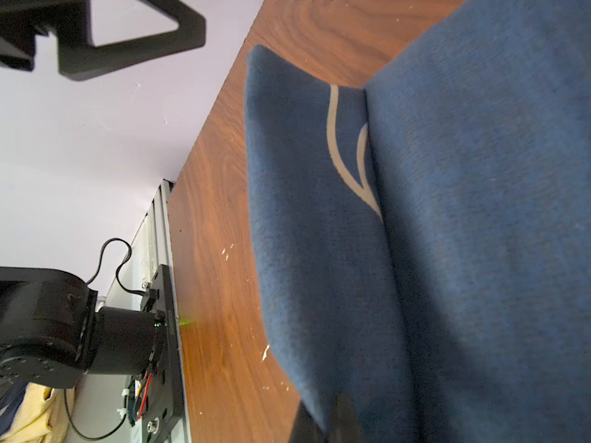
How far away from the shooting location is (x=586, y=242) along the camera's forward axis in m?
0.086

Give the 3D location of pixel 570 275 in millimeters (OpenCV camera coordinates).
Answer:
(78, 14, 87)

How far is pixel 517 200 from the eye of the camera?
0.333 feet

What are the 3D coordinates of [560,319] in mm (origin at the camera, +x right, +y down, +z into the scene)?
(75, 26, 86)

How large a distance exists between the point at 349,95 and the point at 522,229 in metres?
0.113

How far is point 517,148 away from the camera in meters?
0.107

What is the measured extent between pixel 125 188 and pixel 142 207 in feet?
0.141

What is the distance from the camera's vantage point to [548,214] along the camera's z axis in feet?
0.309

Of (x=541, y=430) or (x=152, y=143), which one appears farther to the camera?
(x=152, y=143)

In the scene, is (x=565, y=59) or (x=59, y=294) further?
(x=59, y=294)

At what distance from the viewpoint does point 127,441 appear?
35.2cm

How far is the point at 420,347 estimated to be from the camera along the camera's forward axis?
0.375 ft

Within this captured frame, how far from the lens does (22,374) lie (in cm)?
27.8

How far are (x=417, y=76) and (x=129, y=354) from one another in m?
0.352

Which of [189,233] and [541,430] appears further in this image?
[189,233]

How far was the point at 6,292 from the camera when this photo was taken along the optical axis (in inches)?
11.03

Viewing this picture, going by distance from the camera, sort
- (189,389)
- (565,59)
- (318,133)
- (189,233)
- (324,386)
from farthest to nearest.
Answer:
(189,233)
(189,389)
(318,133)
(565,59)
(324,386)

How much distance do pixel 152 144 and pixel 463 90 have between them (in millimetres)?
495

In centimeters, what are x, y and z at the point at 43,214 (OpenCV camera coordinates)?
(-43.9, -1.0, 55.5)

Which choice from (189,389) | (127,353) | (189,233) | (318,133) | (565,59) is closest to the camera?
(565,59)

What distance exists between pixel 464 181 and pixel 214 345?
22.9 cm

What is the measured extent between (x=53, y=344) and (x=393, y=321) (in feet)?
0.992

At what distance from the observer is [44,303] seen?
0.283m
